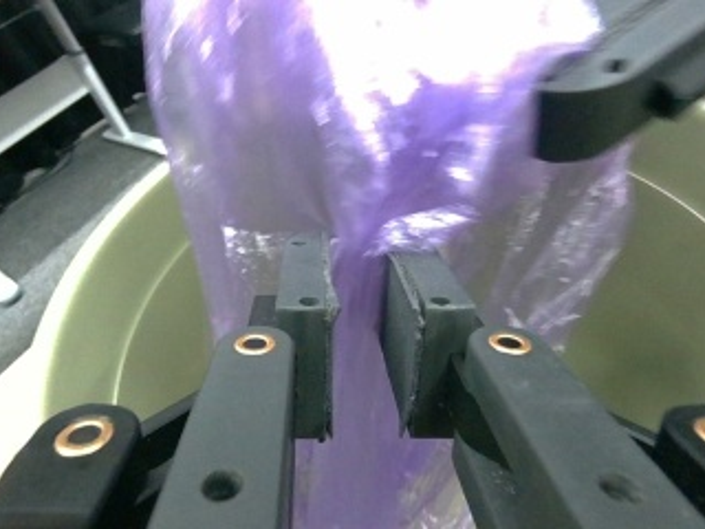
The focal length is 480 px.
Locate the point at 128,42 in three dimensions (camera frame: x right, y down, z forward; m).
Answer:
(-0.779, -0.772, 1.602)

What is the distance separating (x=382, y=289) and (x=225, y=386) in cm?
4.9

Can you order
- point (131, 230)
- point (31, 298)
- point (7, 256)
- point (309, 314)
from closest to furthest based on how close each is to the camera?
point (309, 314) → point (131, 230) → point (31, 298) → point (7, 256)

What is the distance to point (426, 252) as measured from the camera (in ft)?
0.337

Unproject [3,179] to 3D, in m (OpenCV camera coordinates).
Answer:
(-1.358, -0.330, 1.751)

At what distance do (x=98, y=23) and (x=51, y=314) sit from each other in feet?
6.396

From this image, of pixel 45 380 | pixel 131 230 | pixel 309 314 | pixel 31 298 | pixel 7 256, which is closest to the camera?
pixel 309 314

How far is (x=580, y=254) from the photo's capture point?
0.396 feet

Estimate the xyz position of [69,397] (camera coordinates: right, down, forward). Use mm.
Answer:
(-80, 38, 129)

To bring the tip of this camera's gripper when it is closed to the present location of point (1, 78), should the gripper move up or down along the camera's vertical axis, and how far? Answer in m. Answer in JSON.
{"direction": "up", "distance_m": 0.669}

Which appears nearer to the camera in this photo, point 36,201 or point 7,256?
point 7,256

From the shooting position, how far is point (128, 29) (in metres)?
1.578

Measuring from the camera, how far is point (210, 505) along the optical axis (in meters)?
0.046

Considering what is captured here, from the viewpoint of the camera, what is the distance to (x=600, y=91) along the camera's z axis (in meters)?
0.077

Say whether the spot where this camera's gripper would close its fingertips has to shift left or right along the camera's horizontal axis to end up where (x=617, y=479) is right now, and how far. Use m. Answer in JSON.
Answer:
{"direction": "right", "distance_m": 0.026}

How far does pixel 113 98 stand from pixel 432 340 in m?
2.272

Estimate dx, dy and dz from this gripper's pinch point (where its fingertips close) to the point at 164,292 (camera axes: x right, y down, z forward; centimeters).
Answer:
(-7.5, 0.3, 6.9)

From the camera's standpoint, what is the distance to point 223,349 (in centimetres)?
6.9

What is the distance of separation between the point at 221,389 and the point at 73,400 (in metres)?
0.095

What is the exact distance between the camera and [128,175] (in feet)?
5.799

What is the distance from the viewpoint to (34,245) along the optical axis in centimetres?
158.1

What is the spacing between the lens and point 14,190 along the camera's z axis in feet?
5.879

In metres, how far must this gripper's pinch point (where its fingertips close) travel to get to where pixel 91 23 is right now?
2.034

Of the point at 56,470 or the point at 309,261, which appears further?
the point at 309,261

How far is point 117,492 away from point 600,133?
89 mm

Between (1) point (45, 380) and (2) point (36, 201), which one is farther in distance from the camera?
(2) point (36, 201)
